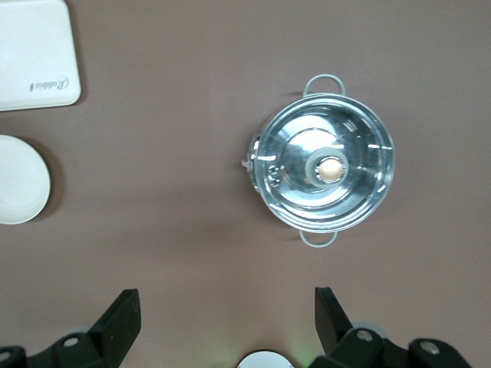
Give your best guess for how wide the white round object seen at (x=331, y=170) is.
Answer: Around 3.5 cm.
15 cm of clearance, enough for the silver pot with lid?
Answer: No.
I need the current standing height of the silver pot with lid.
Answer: Around 18.1 cm.
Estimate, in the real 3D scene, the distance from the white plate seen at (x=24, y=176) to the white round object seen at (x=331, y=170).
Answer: Around 65.8 cm.
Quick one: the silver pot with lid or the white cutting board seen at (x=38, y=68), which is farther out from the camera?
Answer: The white cutting board.
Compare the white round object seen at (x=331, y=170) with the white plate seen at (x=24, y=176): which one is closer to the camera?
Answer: The white round object.
